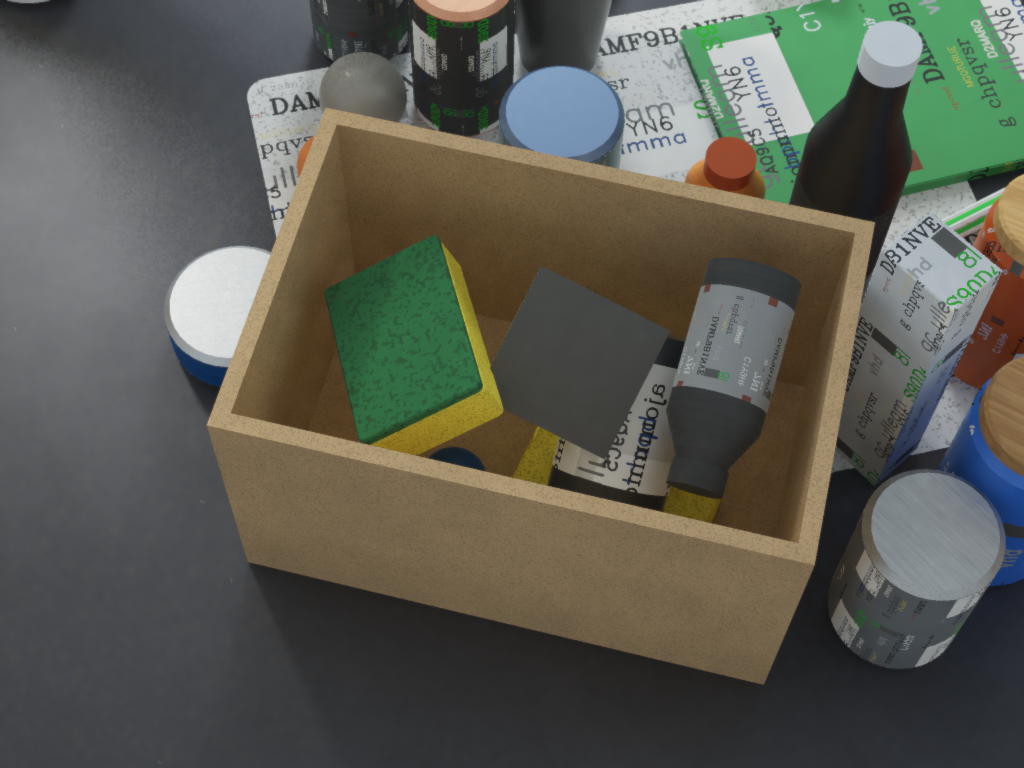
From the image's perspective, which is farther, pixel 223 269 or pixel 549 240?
pixel 223 269

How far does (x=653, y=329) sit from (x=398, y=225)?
0.18m

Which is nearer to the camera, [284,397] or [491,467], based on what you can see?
[284,397]

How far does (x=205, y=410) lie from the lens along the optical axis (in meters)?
1.05

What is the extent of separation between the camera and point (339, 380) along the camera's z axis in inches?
41.60

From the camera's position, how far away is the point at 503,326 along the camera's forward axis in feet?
3.53

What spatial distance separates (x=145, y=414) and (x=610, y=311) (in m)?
0.31

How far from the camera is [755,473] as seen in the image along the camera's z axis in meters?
1.03

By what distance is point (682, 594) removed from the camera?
2.920 feet

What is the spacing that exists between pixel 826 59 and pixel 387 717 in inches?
20.97

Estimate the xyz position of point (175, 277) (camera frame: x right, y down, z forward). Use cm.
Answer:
(-20.3, -6.4, 105.7)

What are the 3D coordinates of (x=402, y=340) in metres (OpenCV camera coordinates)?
(-0.057, -0.023, 0.910)

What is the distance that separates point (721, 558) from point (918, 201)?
38.8cm

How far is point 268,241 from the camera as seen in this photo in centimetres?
110.9

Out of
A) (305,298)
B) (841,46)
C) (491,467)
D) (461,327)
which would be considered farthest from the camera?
(841,46)

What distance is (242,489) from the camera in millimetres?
912

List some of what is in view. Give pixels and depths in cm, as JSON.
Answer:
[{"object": "box", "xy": [910, 342], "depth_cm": 90.4}, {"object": "can", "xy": [915, 568], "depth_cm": 88.8}]

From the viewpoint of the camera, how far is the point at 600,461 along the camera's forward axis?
0.92 metres
